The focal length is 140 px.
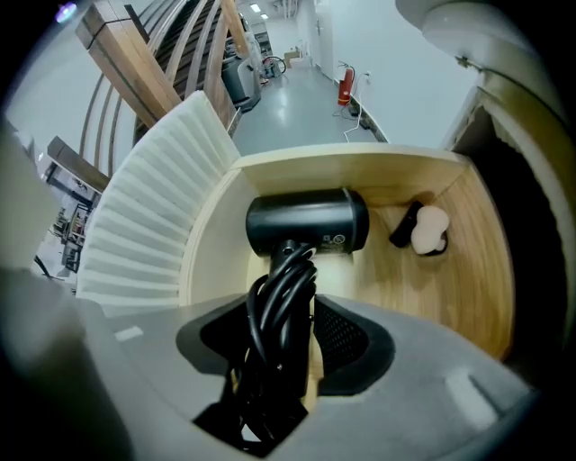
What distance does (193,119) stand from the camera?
76 millimetres

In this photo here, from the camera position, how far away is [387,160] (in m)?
0.101

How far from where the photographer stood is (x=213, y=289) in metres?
0.120

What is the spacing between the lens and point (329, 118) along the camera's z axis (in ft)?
3.481

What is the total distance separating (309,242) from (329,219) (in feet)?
0.096

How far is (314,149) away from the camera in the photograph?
10.8 centimetres

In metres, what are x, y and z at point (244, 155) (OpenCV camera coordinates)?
(-0.353, -0.620, 1.070)

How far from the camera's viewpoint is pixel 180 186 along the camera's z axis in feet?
0.300

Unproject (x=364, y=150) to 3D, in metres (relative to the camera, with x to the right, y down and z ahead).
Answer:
(0.068, -0.065, 0.098)

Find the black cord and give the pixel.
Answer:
[281, 296]

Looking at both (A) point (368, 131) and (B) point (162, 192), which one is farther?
(A) point (368, 131)

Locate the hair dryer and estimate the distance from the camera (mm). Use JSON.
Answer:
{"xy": [306, 223], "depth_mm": 123}

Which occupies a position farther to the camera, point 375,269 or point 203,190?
point 375,269

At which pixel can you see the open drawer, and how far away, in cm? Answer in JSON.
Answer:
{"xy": [269, 171], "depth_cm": 12.8}

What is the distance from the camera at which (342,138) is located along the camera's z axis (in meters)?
0.928

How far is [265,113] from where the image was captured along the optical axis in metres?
1.294

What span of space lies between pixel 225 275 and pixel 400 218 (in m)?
0.240

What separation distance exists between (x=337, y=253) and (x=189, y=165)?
0.521ft

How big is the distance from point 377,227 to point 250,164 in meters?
0.173
